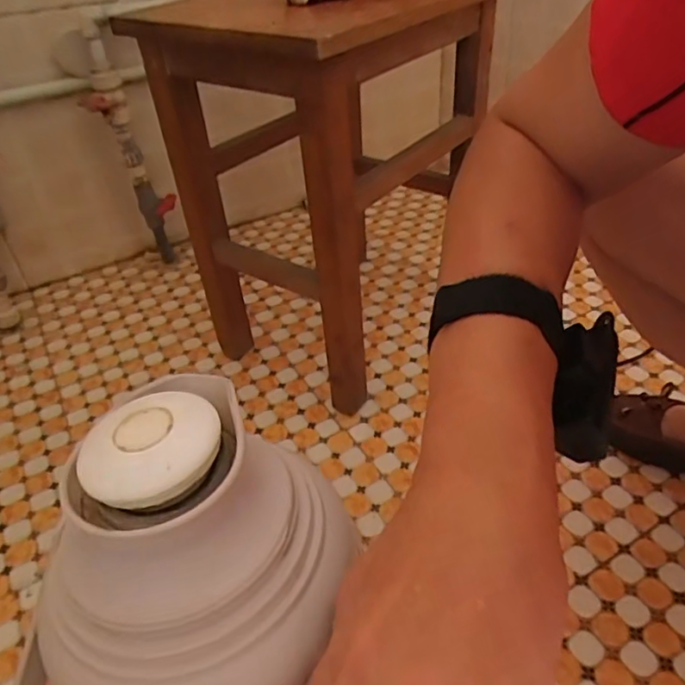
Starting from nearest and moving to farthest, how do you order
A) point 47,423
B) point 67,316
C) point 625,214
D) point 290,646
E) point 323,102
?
point 290,646 < point 625,214 < point 323,102 < point 47,423 < point 67,316

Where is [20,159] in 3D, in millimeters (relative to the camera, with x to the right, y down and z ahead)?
(-478, -272, 870)

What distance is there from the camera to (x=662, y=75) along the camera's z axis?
0.231m

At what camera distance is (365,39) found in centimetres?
48.5

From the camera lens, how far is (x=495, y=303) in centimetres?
25.8

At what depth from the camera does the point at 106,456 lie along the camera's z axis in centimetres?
21.6

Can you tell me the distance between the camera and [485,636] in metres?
0.183

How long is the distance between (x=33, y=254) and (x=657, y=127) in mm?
980

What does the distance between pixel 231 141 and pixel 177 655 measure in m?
0.603

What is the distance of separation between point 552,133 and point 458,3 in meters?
0.357

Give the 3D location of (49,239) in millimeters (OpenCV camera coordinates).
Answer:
(-489, -173, 978)

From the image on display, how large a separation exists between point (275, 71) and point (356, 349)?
1.074 ft

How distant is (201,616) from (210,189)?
1.984ft

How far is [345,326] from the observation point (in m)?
0.671

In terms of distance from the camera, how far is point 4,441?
0.741m

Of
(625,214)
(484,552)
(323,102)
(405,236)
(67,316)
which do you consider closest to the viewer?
(484,552)

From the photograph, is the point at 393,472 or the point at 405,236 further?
the point at 405,236

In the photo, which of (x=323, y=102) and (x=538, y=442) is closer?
(x=538, y=442)

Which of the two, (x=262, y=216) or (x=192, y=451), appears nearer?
(x=192, y=451)

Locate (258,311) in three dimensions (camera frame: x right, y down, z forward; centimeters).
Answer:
(-13.4, -5.0, 93.1)

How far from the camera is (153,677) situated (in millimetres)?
217

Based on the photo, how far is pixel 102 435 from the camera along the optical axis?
0.227m

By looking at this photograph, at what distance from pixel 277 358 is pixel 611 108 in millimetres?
635
